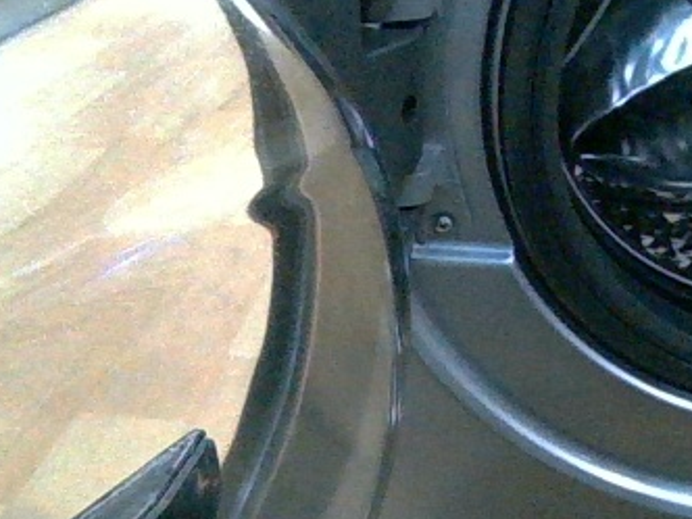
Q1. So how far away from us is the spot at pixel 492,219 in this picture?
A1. 41.3 cm

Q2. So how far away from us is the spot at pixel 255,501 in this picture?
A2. 28.1 cm

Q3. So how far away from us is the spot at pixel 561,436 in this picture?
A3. 47.8 cm

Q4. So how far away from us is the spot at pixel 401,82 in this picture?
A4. 34.2 cm

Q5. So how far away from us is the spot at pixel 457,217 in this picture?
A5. 41.4 cm

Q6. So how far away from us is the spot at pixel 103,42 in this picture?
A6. 19.5 cm

